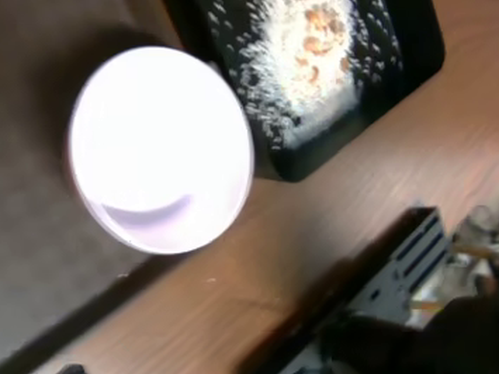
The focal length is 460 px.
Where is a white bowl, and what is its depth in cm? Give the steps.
Location: (160, 145)
Edges: (160, 48), (160, 253)
Size in pixels = 253 - 48 = 205 px
Real size: about 12.0 cm
Depth = focal length * real size / size in pixels = 460 * 12.0 / 205 = 26.9 cm
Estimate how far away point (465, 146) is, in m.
0.550
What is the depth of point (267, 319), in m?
0.373
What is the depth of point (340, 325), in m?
0.378
